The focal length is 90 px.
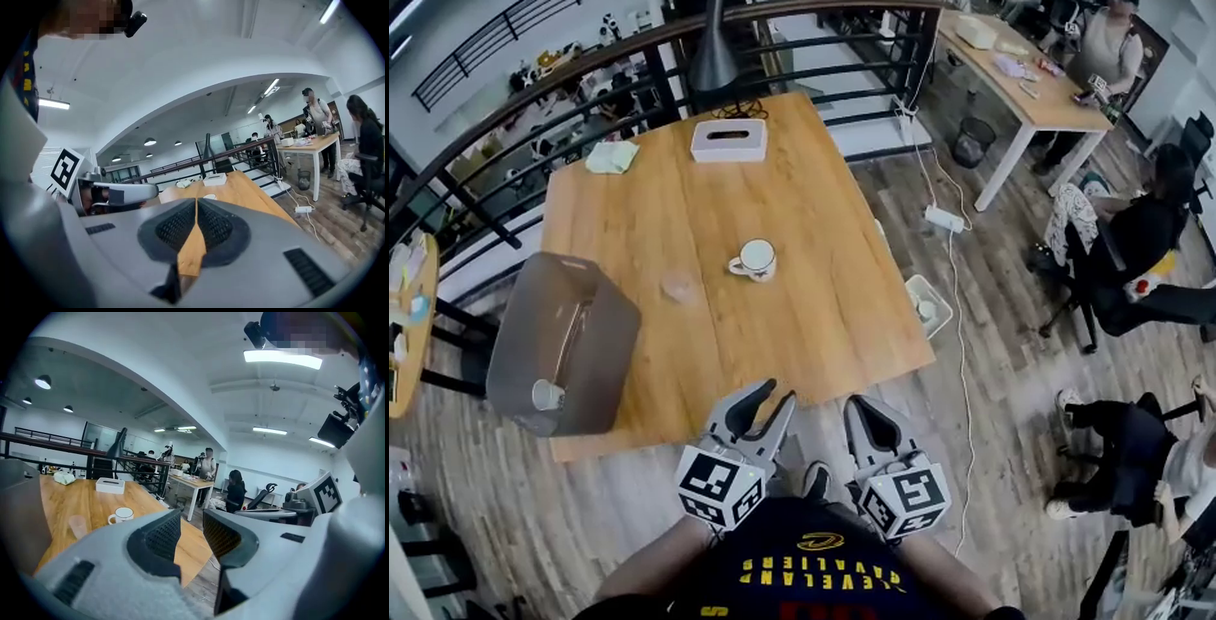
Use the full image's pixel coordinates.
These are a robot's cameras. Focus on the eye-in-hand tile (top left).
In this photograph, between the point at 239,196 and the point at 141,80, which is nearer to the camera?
the point at 239,196

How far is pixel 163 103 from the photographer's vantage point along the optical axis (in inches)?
59.94

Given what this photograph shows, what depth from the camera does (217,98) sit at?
417.0 cm

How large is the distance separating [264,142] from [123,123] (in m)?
2.942

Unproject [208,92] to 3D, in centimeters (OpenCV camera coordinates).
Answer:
(22.3, -113.8, 151.5)

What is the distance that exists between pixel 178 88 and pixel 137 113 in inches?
40.11

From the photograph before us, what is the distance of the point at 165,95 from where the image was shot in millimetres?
1512

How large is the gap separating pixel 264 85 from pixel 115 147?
29.655 feet

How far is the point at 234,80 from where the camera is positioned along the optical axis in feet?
4.173

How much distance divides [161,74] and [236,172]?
7.729 feet

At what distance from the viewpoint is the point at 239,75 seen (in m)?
1.225

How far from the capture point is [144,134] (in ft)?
17.048

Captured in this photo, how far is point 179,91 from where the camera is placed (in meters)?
1.457

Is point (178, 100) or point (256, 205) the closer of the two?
point (256, 205)

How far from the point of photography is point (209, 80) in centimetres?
134.1

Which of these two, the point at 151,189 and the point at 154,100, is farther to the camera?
the point at 154,100

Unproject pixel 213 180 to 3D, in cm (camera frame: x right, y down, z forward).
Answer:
(16.0, 25.7, 84.0)
